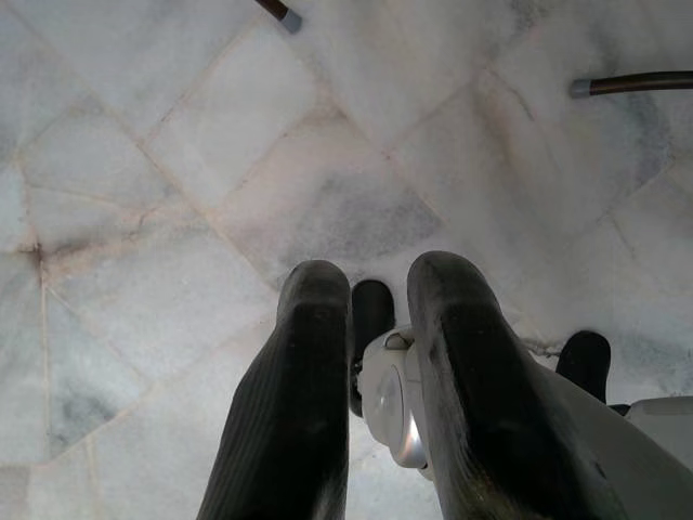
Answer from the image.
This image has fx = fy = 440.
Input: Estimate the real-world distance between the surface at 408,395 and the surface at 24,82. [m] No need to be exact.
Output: 0.71
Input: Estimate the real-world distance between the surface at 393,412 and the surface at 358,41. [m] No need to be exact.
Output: 0.53
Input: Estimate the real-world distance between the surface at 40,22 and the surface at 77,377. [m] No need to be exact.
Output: 0.52
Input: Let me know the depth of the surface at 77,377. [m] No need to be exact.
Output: 0.65
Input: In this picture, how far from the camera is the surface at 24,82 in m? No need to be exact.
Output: 0.64
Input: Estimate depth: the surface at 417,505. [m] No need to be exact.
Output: 0.65
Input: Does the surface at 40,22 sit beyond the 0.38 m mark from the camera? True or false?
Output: True.
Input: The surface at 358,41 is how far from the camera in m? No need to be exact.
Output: 0.63
